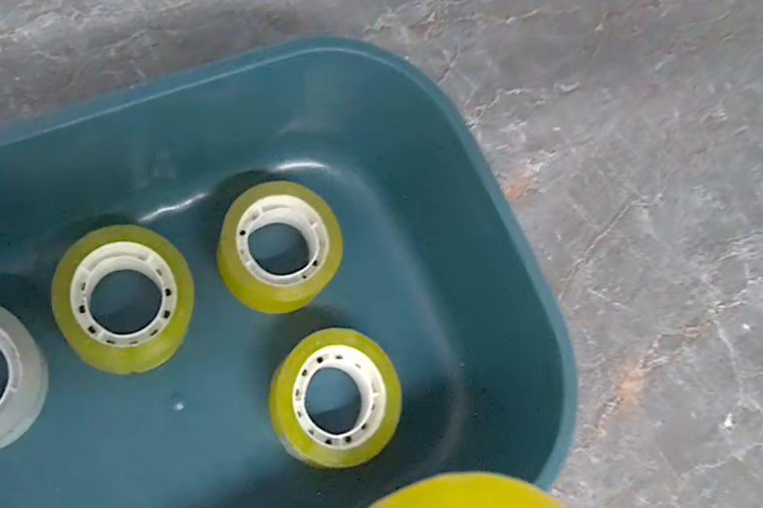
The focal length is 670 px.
grip width for the tape roll located at (117, 249) (centimeters): 4.8
depth reading for the yellow roll located at (278, 203) (centimeters): 26.5
the yellow roll located at (278, 203) width (centimeters): 4.7
the tape roll located at (117, 249) depth (centimeters): 24.4
